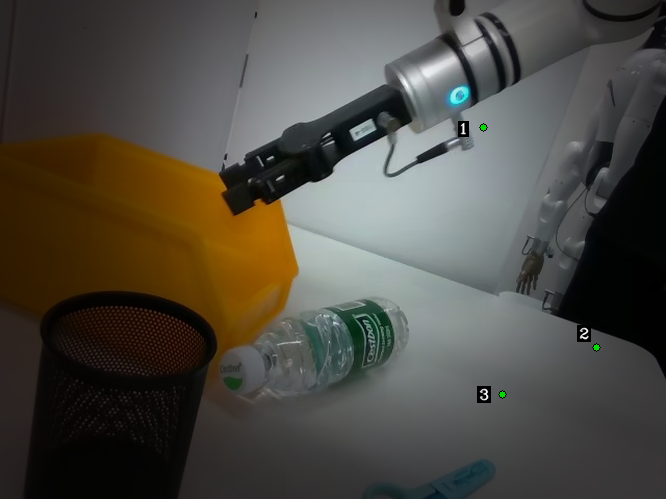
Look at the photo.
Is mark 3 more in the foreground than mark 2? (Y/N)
Y

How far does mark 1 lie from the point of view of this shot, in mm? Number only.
785

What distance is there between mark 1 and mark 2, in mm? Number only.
295

